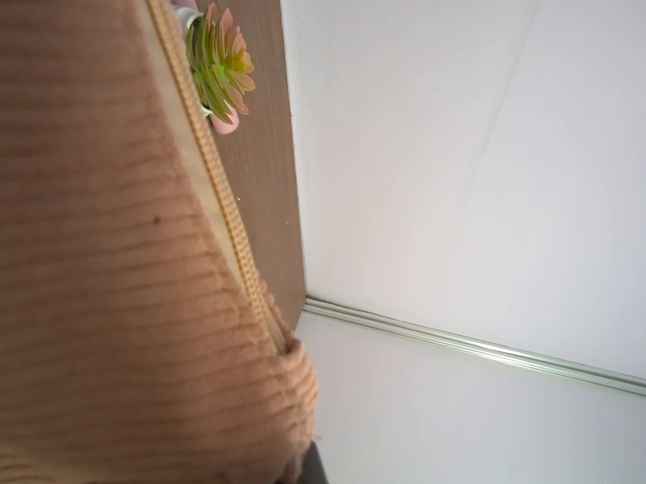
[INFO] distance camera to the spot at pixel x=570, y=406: 0.697 metres
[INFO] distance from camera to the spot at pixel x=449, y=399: 0.703 metres
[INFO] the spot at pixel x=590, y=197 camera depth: 0.492 metres
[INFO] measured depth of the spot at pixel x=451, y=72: 0.442 metres
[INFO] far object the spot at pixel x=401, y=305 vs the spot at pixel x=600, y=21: The spot at pixel x=401, y=305
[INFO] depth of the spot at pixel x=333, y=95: 0.499 metres
